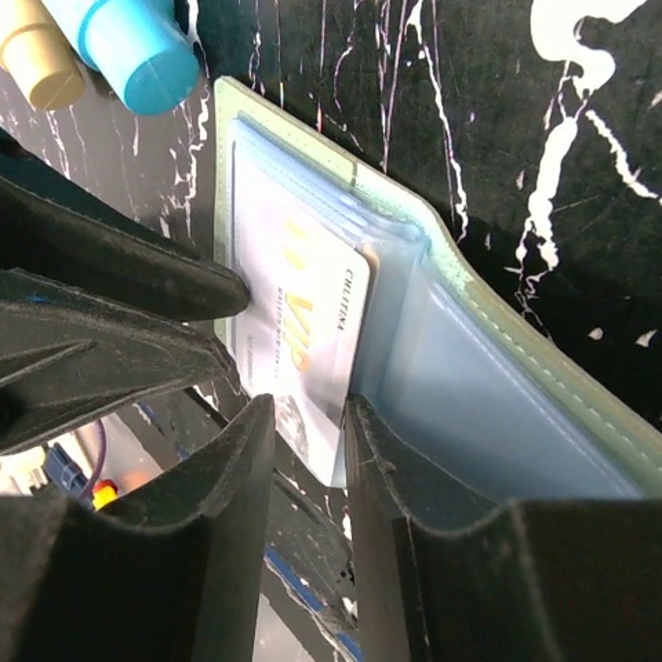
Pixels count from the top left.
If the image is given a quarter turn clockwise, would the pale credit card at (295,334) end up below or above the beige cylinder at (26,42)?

Below

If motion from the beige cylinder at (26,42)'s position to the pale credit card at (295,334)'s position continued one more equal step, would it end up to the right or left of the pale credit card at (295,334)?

Right

